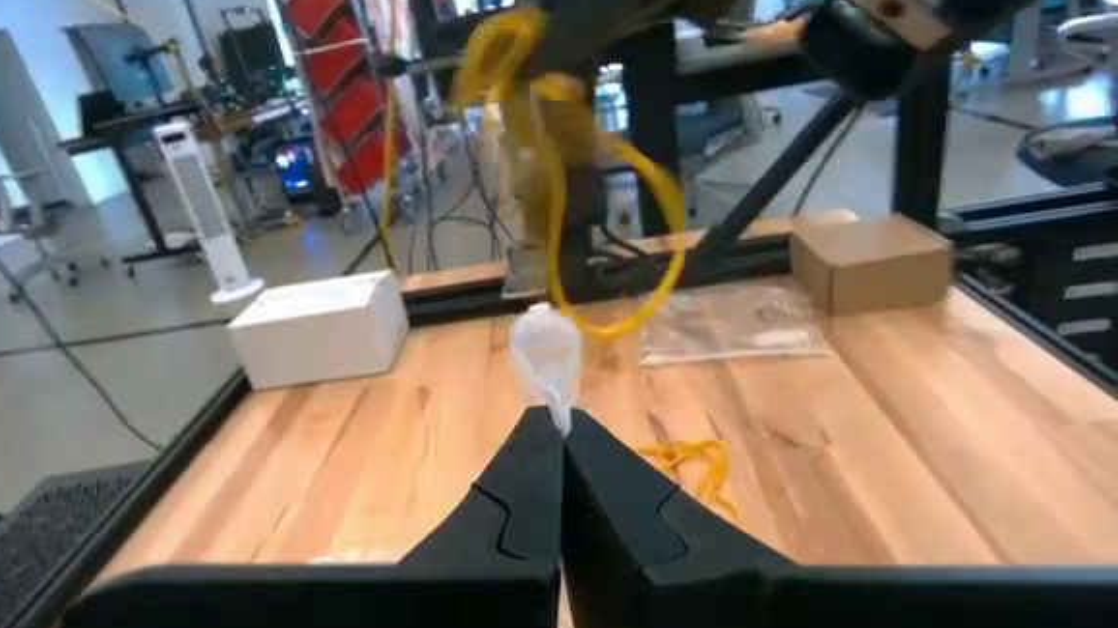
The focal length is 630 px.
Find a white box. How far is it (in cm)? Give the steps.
Pixel: (320, 331)
Opposite edges: (234, 342), (407, 319)
Size in the image = √((407 - 234)² + (342 - 319)²) = 175 px
Actual size ≈ 18.3 cm
Depth = focal length × actual size / size in the image = 630 × 18.3 / 175 = 65.9 cm
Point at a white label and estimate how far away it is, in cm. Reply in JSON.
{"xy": [1076, 294], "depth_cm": 64.9}
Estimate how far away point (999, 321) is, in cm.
52.0
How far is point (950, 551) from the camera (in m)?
0.339
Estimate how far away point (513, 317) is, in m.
0.717
